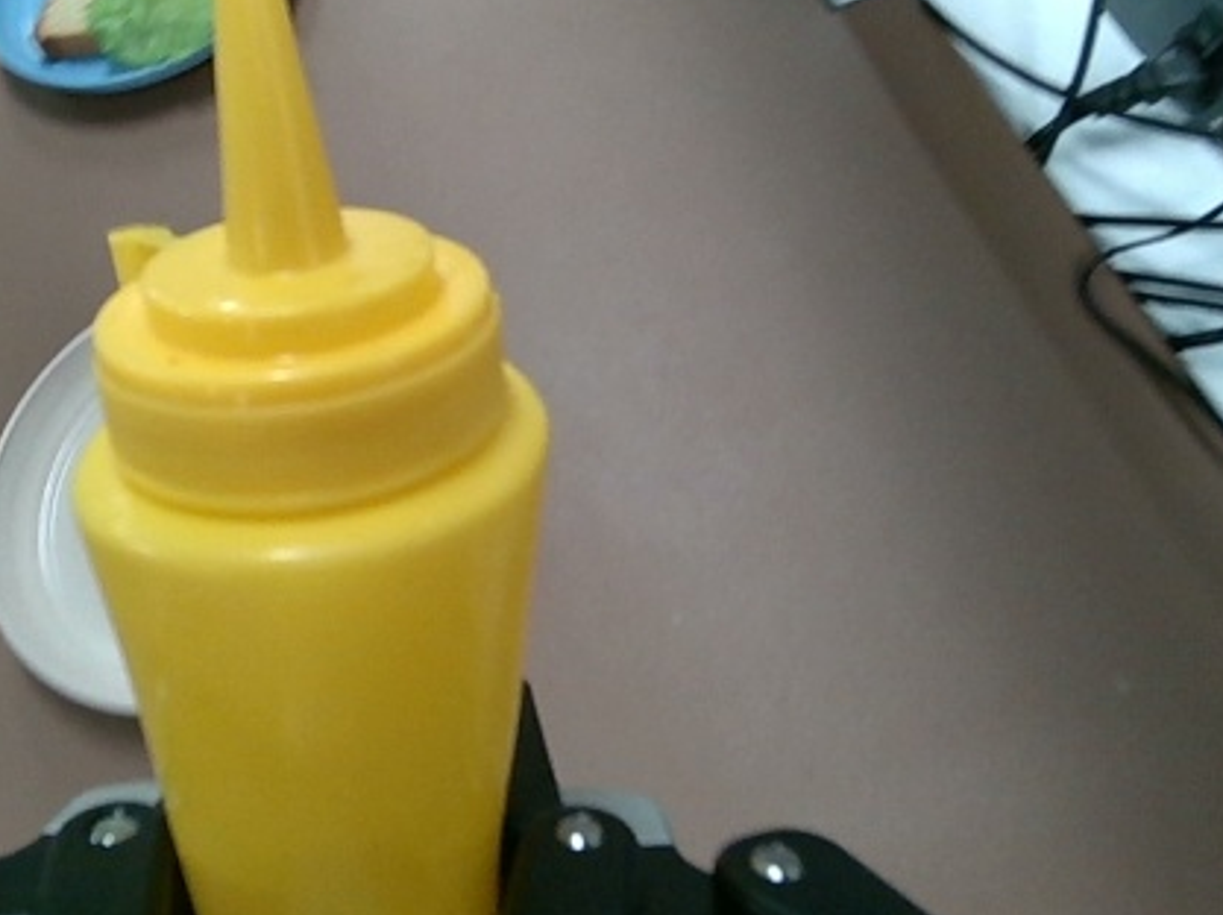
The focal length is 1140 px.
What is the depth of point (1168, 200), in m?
0.482
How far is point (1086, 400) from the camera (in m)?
0.448
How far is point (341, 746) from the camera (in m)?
0.093
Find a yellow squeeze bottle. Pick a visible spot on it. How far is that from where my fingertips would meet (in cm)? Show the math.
Where the fingertips would meet: at (393, 746), depth: about 16.4 cm
Yellow squeeze bottle: at (315, 467), depth: about 8.5 cm
Forward = object depth - fingertip depth = 8.5 - 16.4 = -7.9 cm
Right of the fingertips: about -0.1 cm
Down from the fingertips: about -5.0 cm
Straight-line distance = sqrt(forward^2 + right^2 + down^2) = sqrt((-7.9)^2 + (-0.1)^2 + (-5.0)^2) = 9.3 cm
